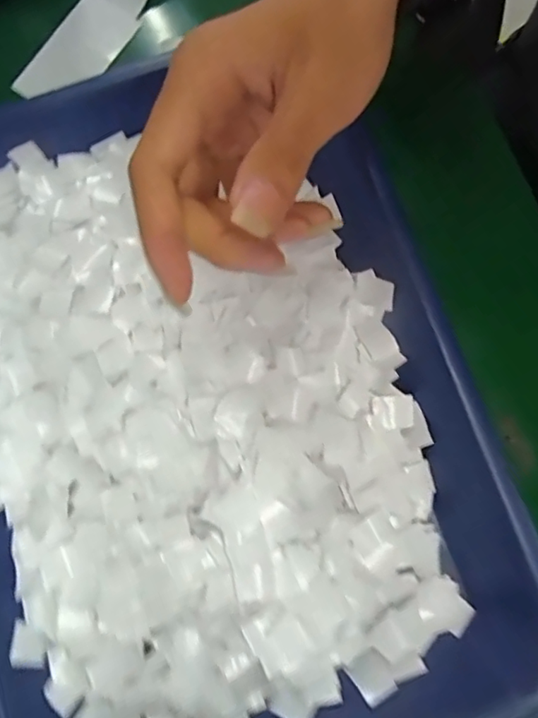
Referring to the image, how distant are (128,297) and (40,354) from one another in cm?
5.2

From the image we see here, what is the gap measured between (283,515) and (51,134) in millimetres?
226

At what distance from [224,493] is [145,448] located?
4.2cm

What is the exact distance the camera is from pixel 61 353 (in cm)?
26.4

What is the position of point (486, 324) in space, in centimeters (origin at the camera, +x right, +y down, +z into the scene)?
(11.9, -2.2, 31.8)

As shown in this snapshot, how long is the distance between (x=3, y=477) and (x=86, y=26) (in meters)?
0.26

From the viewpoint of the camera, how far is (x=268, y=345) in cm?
27.2

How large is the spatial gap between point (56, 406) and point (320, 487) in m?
0.13

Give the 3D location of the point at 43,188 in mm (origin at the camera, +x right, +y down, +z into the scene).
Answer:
(-124, -94, 277)

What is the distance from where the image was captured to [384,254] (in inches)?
10.57

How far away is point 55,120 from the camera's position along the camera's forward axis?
0.866ft

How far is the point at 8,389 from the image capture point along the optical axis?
0.862 feet

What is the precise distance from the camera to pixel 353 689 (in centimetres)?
27.5

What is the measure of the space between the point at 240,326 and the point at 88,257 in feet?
0.29

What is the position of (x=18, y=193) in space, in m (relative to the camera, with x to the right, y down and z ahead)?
(-0.136, -0.090, 0.273)

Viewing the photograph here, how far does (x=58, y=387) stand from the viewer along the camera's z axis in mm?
264

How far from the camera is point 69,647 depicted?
26.8 cm

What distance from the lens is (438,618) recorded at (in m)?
0.28
